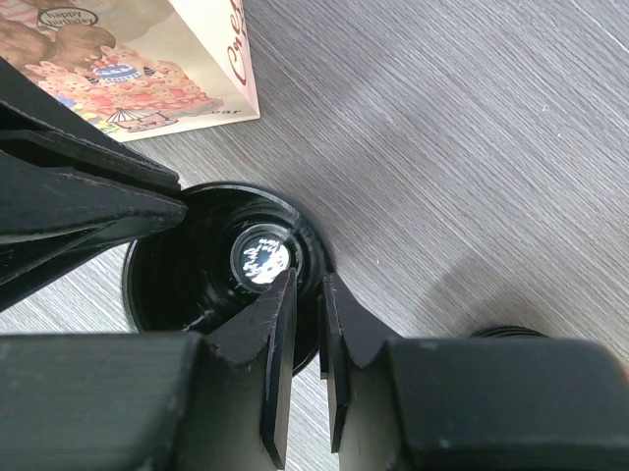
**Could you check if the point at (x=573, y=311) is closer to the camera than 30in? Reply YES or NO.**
YES

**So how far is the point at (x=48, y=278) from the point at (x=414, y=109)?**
About 9.5in, straight-line.

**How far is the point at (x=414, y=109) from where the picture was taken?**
Around 10.8in.

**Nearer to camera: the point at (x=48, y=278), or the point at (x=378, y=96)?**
It's the point at (x=48, y=278).

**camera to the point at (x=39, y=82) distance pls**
Roughly 7.1in from the viewpoint.

